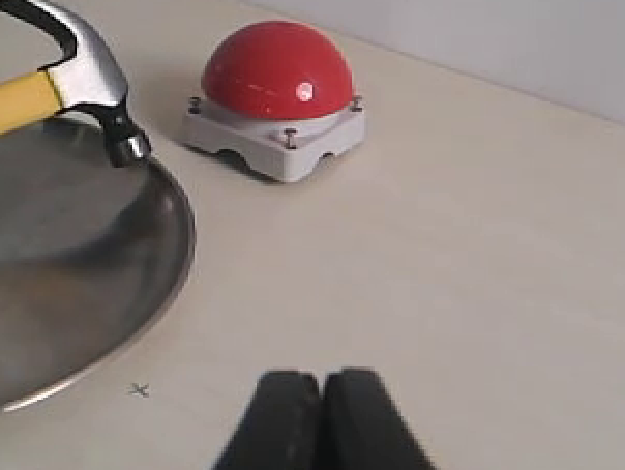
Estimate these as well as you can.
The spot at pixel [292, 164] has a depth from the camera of 585 millimeters.
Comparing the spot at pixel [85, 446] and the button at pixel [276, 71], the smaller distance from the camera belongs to the spot at pixel [85, 446].
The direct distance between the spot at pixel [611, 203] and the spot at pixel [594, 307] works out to 106 millimeters.
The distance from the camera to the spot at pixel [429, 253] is 554 millimeters.
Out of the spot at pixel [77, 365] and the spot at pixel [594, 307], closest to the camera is the spot at pixel [77, 365].
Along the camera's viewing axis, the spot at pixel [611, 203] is 609 millimeters out.
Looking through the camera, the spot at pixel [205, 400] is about 452 millimeters away.
